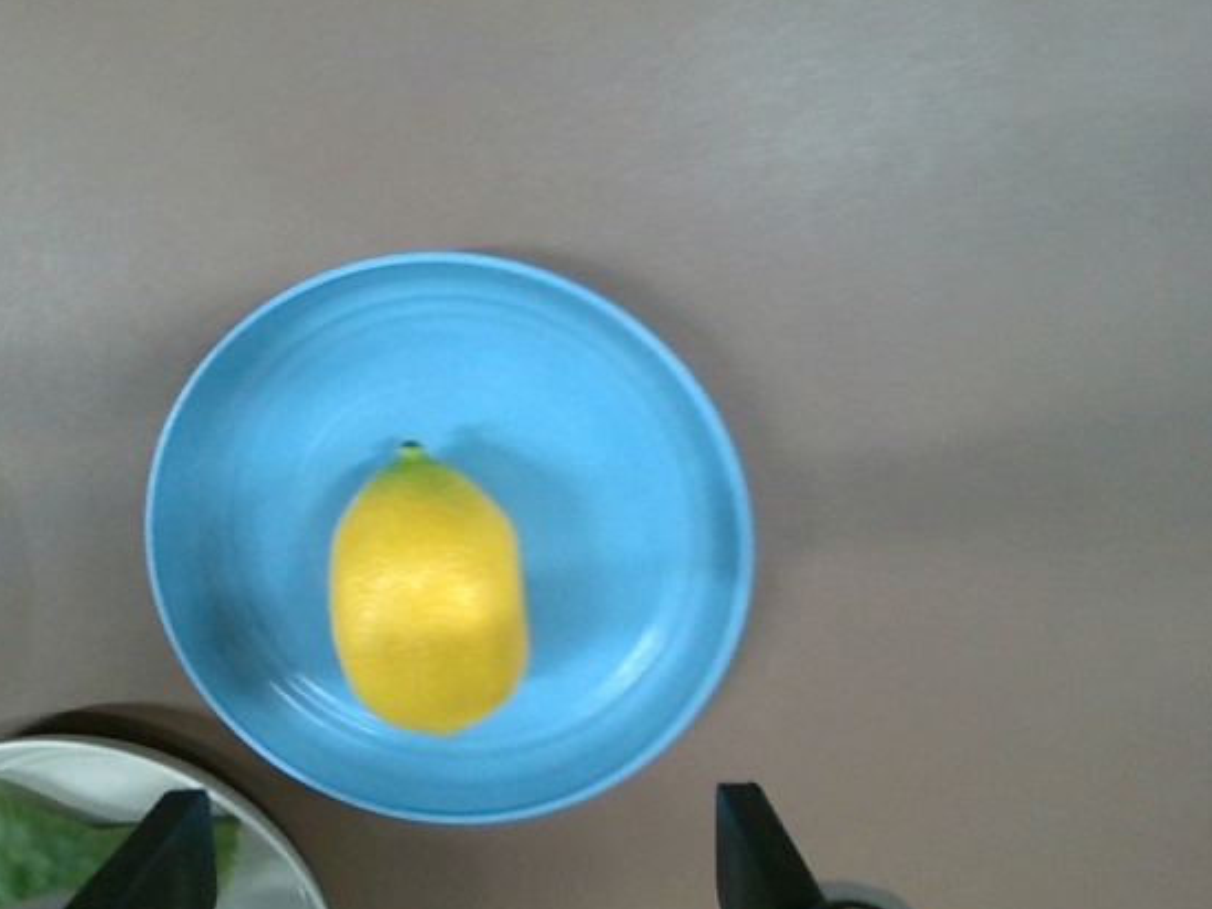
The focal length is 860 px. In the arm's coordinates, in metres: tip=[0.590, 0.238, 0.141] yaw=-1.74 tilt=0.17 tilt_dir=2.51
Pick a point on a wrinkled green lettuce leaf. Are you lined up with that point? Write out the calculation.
Wrinkled green lettuce leaf: at (27, 848)
Spot straight below the gripper: (506, 602)
Offset right in the picture ~ -0.187 m
Offset up in the picture ~ -0.117 m
Picture right, in the arm's axes = (cos(yaw), sin(yaw)) = (cos(-1.74), sin(-1.74)) = (-0.168, -0.986)
Picture up, in the arm's axes = (-sin(yaw), cos(yaw)) = (0.986, -0.168)
Move = offset right * picture right + offset up * picture up = -0.187 * (-0.168, -0.986) + (-0.117) * (0.986, -0.168) = (-0.084, 0.204) m
Goal = tip + move = (0.590, 0.238) + (-0.084, 0.204) = (0.506, 0.442) m
Distance to move = sqrt((-0.084)**2 + 0.204**2) = 0.221 m
Lined up (within 0.02 m)? 0.221 >= 0.02, so no
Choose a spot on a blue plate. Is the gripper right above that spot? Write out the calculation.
Blue plate: at (496, 361)
Spot straight below the gripper: (506, 602)
Offset right in the picture ~ -0.006 m
Offset up in the picture ~ 0.066 m
Picture right, in the arm's axes = (cos(yaw), sin(yaw)) = (cos(-1.74), sin(-1.74)) = (-0.168, -0.986)
Picture up, in the arm's axes = (-sin(yaw), cos(yaw)) = (0.986, -0.168)
Move = offset right * picture right + offset up * picture up = -0.006 * (-0.168, -0.986) + 0.066 * (0.986, -0.168) = (0.066, -0.005) m
Goal = tip + move = (0.590, 0.238) + (0.066, -0.005) = (0.656, 0.233) m
Distance to move = sqrt(0.066**2 + (-0.005)**2) = 0.066 m
Lined up (within 0.02 m)? 0.066 >= 0.02, so no
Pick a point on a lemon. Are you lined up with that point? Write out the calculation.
Lemon: at (425, 569)
Spot straight below the gripper: (506, 602)
Offset right in the picture ~ -0.023 m
Offset up in the picture ~ 0.013 m
Picture right, in the arm's axes = (cos(yaw), sin(yaw)) = (cos(-1.74), sin(-1.74)) = (-0.168, -0.986)
Picture up, in the arm's axes = (-sin(yaw), cos(yaw)) = (0.986, -0.168)
Move = offset right * picture right + offset up * picture up = -0.023 * (-0.168, -0.986) + 0.013 * (0.986, -0.168) = (0.017, 0.020) m
Goal = tip + move = (0.590, 0.238) + (0.017, 0.020) = (0.607, 0.258) m
Distance to move = sqrt(0.017**2 + 0.020**2) = 0.026 m
Lined up (within 0.02 m)? 0.026 >= 0.02, so no
